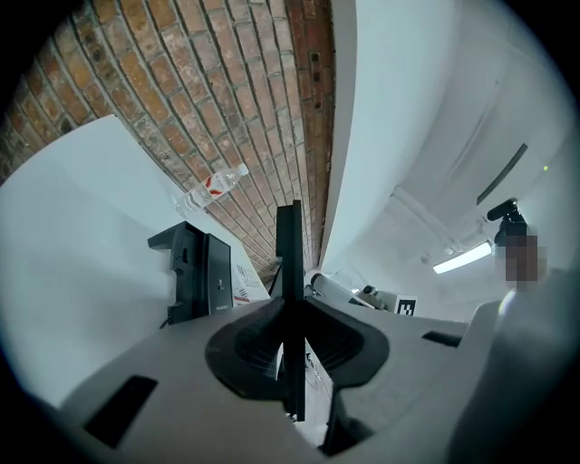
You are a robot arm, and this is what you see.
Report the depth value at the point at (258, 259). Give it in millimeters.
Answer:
1164
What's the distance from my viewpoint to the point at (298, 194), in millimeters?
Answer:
833
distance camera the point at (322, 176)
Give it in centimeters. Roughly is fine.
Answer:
82
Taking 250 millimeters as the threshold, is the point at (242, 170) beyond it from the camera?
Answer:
Yes
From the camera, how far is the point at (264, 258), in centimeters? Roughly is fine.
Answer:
122
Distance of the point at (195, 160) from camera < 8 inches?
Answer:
No
